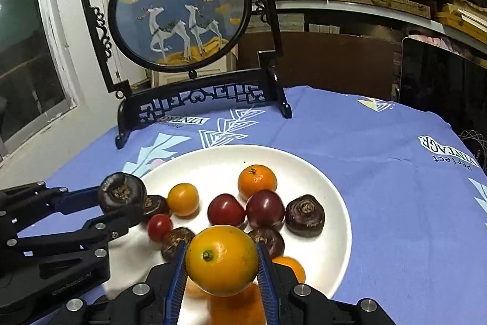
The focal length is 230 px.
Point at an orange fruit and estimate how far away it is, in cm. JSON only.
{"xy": [222, 257], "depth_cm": 9.4}
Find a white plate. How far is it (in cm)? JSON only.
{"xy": [214, 169], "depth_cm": 30.8}
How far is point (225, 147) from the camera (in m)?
0.308
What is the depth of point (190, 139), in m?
0.424
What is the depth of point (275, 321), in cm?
6.5
